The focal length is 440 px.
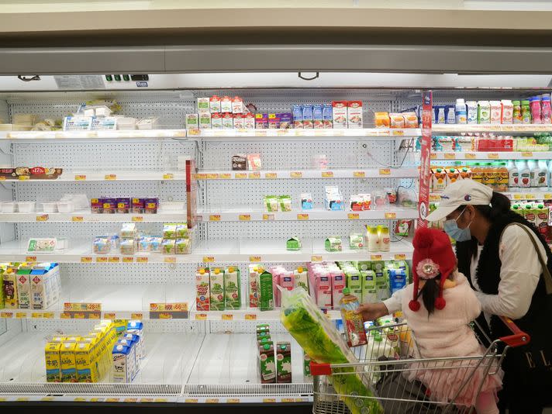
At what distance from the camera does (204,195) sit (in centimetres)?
419

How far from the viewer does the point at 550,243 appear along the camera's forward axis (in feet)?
12.3

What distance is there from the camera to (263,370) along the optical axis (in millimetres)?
3197

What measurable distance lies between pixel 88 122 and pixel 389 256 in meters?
2.67

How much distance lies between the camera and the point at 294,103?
4107 millimetres

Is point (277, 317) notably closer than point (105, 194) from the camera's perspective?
Yes

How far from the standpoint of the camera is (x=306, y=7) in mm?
2955

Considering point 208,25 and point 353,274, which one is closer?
point 208,25

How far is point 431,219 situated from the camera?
2.39 meters

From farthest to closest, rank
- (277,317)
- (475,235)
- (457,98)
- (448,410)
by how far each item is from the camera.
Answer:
(457,98)
(277,317)
(475,235)
(448,410)

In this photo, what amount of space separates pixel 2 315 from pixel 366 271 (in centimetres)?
293

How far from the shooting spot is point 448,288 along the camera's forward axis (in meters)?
2.01

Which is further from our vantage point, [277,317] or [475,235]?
[277,317]

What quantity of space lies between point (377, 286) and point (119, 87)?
2555 millimetres

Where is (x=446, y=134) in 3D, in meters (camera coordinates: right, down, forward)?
(1.62, -0.69, 4.21)

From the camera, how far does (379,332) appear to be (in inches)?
122

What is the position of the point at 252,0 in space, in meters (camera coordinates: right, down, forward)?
(-0.17, -1.48, 3.18)

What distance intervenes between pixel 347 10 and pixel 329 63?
1.08ft

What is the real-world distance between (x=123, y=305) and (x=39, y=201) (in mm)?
1418

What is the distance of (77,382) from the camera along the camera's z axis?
3.16 metres

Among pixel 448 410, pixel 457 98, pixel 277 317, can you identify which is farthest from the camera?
pixel 457 98

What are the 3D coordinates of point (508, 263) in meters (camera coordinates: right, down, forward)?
(1.16, 0.28, 2.22)

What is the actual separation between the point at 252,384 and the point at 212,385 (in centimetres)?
29
